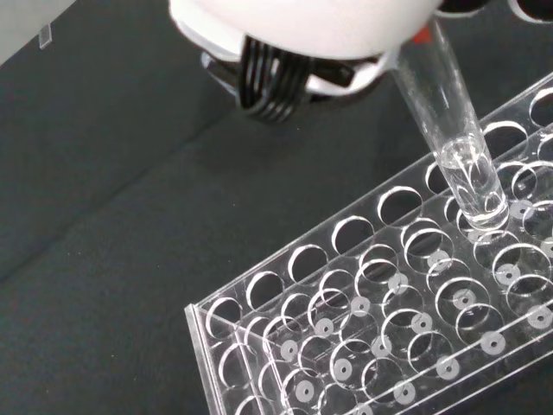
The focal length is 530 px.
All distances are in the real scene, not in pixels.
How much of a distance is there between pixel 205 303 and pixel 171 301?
112 millimetres

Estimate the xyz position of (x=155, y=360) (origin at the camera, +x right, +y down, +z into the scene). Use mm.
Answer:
(-80, 98, 342)

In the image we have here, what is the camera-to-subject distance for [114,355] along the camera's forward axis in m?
0.36

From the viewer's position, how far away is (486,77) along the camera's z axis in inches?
12.33

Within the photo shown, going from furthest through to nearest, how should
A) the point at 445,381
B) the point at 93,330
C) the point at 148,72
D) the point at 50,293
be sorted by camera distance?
the point at 148,72 > the point at 50,293 > the point at 93,330 > the point at 445,381

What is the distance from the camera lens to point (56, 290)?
0.42 m

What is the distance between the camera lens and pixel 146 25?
525mm

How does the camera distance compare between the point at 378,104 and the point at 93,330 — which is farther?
the point at 93,330

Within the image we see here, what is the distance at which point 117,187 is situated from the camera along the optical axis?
437mm

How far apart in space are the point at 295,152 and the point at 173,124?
5.11 inches

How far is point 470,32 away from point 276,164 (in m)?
0.15

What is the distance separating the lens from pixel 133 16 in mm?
545

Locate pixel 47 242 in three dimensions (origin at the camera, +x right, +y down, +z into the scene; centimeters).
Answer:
(-19.6, 2.9, 45.1)

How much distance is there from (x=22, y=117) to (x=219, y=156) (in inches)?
11.45

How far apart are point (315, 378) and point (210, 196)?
0.16 meters

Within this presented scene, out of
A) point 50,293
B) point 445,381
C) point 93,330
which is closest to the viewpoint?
point 445,381

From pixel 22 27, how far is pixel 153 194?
382 mm

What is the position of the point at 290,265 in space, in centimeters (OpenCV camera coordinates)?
(0.5, 2.7, 24.3)

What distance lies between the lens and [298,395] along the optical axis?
0.28m

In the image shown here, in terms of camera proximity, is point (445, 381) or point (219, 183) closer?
point (445, 381)

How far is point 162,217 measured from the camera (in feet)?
1.30

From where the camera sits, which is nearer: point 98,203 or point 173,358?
point 173,358

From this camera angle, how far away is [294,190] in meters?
0.35
